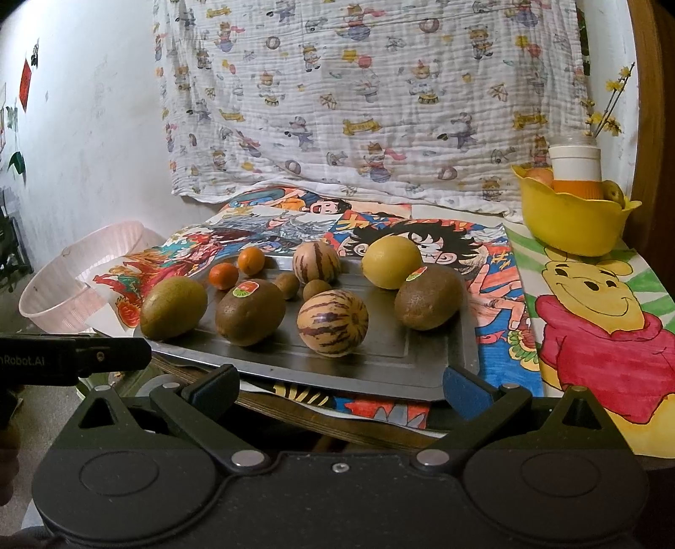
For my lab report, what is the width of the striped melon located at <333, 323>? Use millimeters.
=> Close to 53 mm.
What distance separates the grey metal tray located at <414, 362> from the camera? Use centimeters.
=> The depth is 23.4 cm.
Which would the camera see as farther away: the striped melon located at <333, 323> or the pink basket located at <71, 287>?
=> Probably the pink basket.
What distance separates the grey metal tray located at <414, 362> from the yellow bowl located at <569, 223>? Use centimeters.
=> They're about 30.7 cm apart.
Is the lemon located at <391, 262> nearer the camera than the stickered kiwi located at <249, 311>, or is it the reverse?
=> The nearer one is the stickered kiwi.
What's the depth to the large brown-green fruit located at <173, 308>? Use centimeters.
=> Around 24.8 cm.
